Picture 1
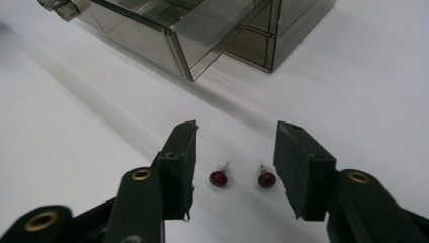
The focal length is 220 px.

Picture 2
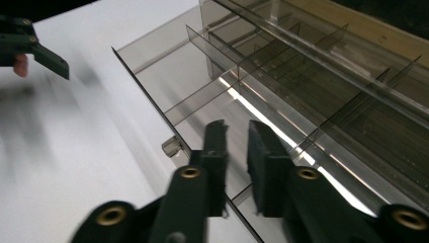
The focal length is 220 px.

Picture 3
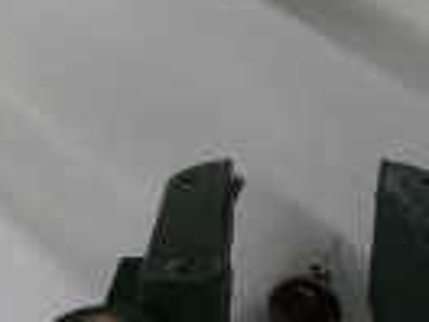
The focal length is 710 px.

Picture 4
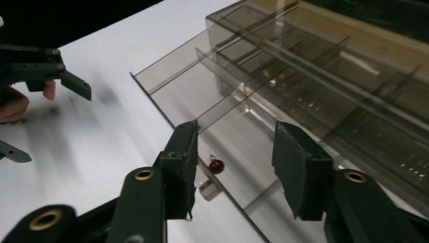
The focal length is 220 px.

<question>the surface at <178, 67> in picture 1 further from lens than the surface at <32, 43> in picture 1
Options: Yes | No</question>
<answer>No</answer>
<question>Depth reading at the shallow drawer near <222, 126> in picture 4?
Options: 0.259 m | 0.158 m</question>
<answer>0.259 m</answer>
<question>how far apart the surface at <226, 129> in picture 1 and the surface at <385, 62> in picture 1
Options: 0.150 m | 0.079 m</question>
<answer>0.150 m</answer>
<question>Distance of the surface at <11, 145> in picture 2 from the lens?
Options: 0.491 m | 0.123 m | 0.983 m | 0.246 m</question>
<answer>0.246 m</answer>
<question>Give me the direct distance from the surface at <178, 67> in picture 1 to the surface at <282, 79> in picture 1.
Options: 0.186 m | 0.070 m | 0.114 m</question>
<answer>0.114 m</answer>
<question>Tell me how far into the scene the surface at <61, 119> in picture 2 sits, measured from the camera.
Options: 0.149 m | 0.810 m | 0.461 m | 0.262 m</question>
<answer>0.262 m</answer>
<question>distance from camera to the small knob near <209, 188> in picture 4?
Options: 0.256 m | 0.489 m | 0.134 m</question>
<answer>0.134 m</answer>
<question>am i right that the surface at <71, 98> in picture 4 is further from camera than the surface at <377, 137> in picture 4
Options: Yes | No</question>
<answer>Yes</answer>
